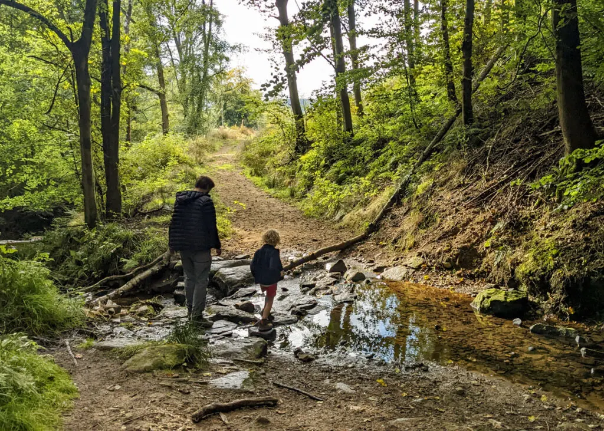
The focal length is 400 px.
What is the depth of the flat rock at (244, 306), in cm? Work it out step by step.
Endpoints: (234, 304), (254, 311)
Actual span ≈ 35.2 cm
Apparent span = √((254 − 234)² + (311 − 304)²) = 21 px
Depth = focal length × actual span / apparent span = 400 × 35.2 / 21 = 670.5 cm
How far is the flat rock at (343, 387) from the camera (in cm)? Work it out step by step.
Endpoints: (334, 387), (355, 390)
Actual span ≈ 21.1 cm
Apparent span = √((355 − 334)² + (390 − 387)²) = 21 px
Depth = focal length × actual span / apparent span = 400 × 21.1 / 21 = 401.9 cm
